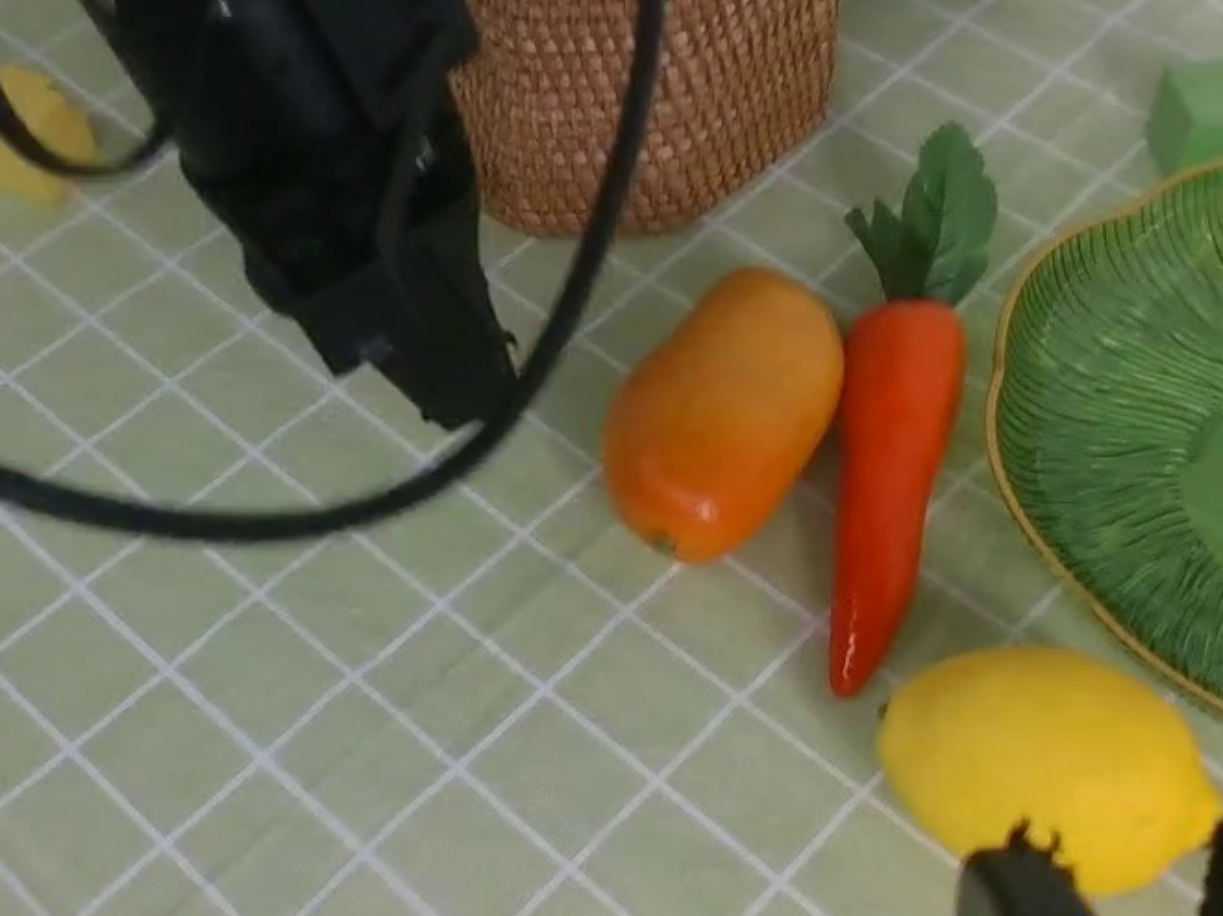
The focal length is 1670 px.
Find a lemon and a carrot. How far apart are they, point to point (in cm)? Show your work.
Lemon: at (1027, 735), depth ≈ 44.9 cm
Carrot: at (905, 346), depth ≈ 55.9 cm
Offset across the image ≈ 11.8 cm
Depth offset = 55.9 − 44.9 = 11.0 cm
Distance = √(offset across the image² + depth offset²) = √(11.8² + 11.0²) = 16.1 cm
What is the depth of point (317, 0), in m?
0.331
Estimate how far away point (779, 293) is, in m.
0.561
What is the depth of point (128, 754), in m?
0.535
